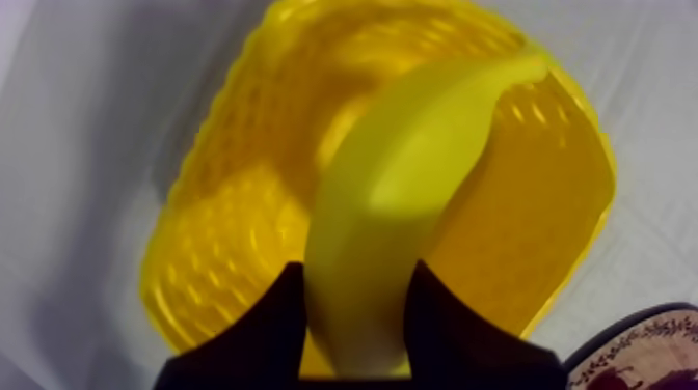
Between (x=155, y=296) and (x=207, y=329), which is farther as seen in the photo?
(x=207, y=329)

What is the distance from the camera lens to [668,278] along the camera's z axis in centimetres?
29.0

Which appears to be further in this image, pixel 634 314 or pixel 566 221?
pixel 634 314

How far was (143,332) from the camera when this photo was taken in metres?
0.30

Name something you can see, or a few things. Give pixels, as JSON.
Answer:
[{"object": "banana", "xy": [405, 193]}]

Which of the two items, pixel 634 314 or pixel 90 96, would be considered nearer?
pixel 90 96

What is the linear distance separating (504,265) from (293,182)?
13.4cm

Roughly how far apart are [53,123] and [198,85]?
140 millimetres

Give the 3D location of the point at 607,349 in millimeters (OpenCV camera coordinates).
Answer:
(244, 142, 302)

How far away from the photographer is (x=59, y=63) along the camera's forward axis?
24.6 centimetres

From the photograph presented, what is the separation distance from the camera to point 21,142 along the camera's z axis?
0.866 feet

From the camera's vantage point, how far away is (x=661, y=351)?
304 millimetres

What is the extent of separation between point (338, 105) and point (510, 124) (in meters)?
0.10

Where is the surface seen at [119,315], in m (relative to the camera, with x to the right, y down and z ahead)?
(-0.201, 0.104, 0.301)

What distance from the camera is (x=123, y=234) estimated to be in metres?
0.28

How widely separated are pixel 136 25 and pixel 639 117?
1.270 feet

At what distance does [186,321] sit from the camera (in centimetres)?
19.1

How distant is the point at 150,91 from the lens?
253 millimetres
